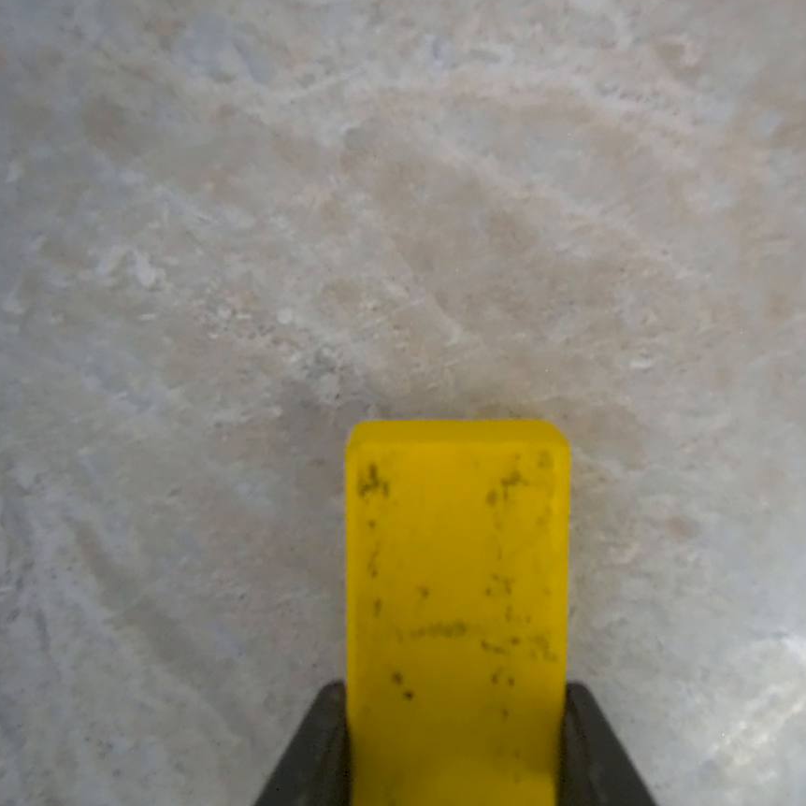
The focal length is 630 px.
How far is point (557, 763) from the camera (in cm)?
8.4
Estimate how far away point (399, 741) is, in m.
0.083
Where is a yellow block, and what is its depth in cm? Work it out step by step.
Location: (454, 488)
Edges: (347, 662), (565, 662)
Size in the image = 565 − 347 = 218 px
Physical size ≈ 2.9 cm
Distance = focal length × physical size / size in the image = 630 × 2.9 / 218 = 8.4 cm
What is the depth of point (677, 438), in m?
0.094
